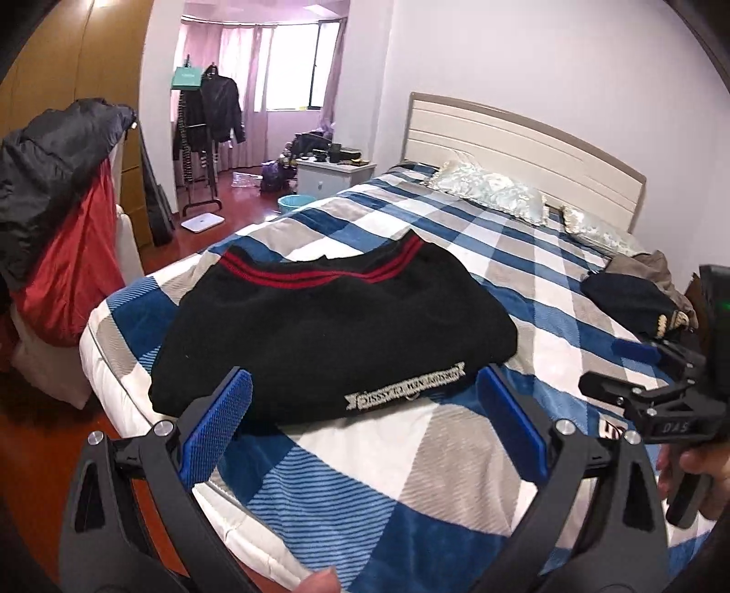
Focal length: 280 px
Depth to the folded black sweater at pixel (333, 333), please.
[a] 63.3 centimeters
[b] 38.4 centimeters
[c] 171.9 centimeters
[d] 104.3 centimeters
[b] 38.4 centimeters
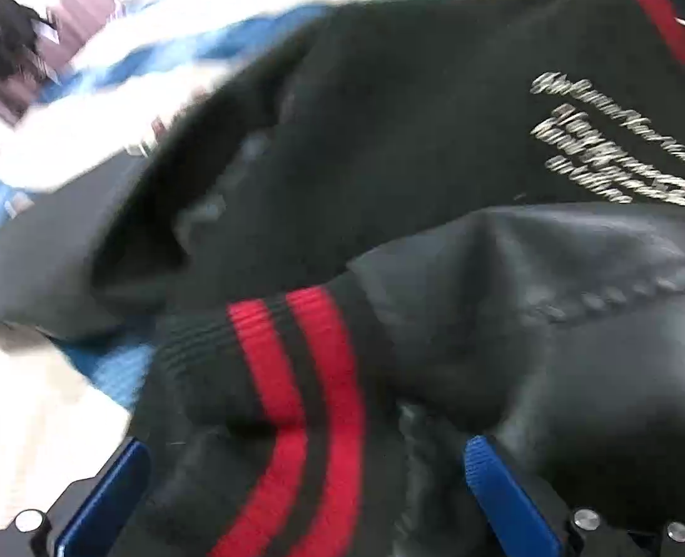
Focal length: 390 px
Depth to the spot at pixel (191, 173), please.
[a] 58.5 centimeters
[b] 10.2 centimeters
[c] 32.7 centimeters
[d] 18.2 centimeters
[d] 18.2 centimeters
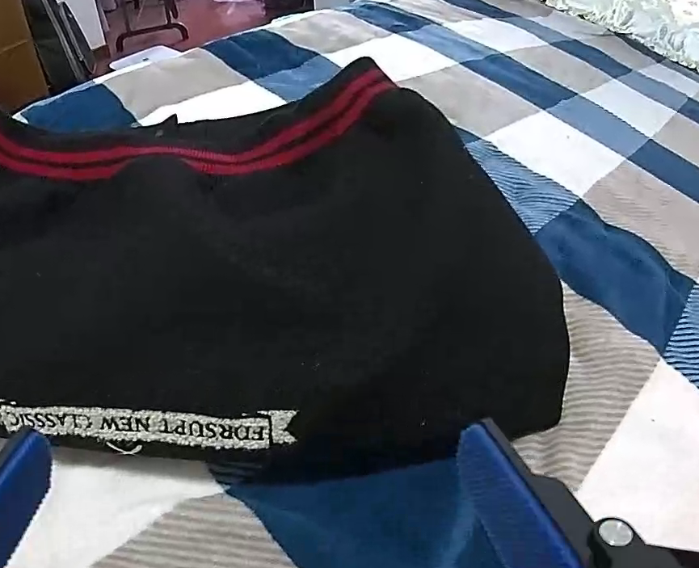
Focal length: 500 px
Depth to the spot at pixel (322, 256), please.
[a] 3.8 centimeters
[b] 15.3 centimeters
[c] 7.6 centimeters
[d] 30.9 centimeters
[d] 30.9 centimeters
